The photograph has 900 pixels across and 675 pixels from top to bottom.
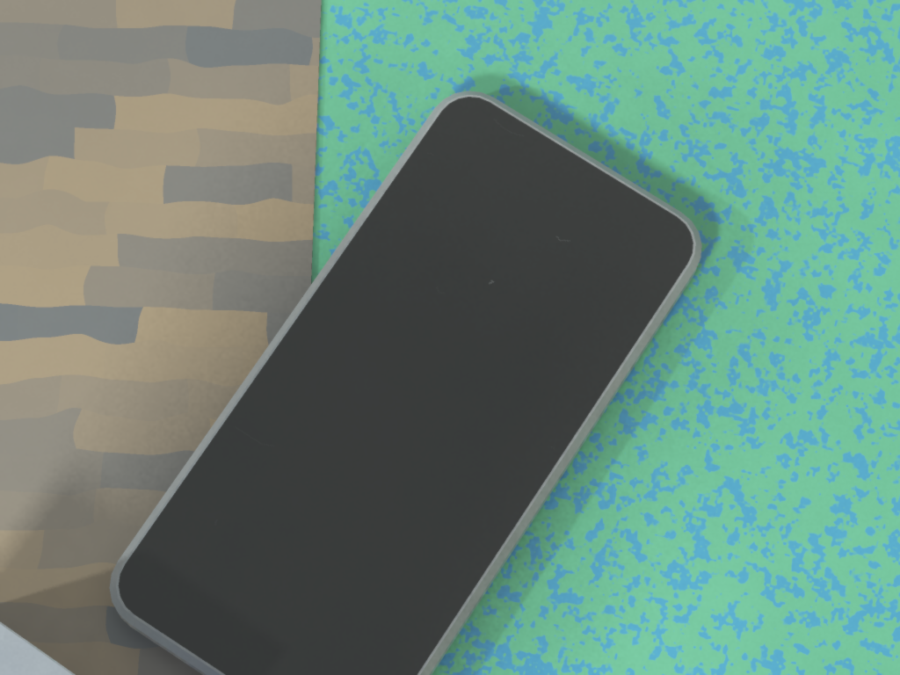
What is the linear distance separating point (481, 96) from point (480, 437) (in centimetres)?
7.8

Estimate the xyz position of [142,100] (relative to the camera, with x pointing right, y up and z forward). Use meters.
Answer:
(-0.069, 0.053, 0.595)

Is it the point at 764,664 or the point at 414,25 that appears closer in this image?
the point at 764,664

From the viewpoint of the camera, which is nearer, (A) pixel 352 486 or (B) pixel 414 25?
(A) pixel 352 486

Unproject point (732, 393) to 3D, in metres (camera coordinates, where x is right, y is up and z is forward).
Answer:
(0.062, -0.012, 0.579)

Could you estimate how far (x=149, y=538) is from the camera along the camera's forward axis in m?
0.559

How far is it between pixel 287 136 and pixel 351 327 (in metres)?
0.050

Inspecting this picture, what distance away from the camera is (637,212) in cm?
58.1

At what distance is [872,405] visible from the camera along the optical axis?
579mm

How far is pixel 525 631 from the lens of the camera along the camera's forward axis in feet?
1.850

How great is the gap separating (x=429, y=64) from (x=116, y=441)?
0.367 ft

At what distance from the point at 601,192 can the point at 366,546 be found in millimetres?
95

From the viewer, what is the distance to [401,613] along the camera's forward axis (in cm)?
55.5

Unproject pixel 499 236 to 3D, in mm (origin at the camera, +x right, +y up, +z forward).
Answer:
(11, 22, 579)

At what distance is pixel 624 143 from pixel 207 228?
0.314 feet

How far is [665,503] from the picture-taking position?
57.2cm

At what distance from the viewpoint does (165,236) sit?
58.6 cm

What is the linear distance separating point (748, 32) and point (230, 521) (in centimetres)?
16.4

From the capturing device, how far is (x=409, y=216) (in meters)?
0.580

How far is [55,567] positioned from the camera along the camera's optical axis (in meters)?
0.565
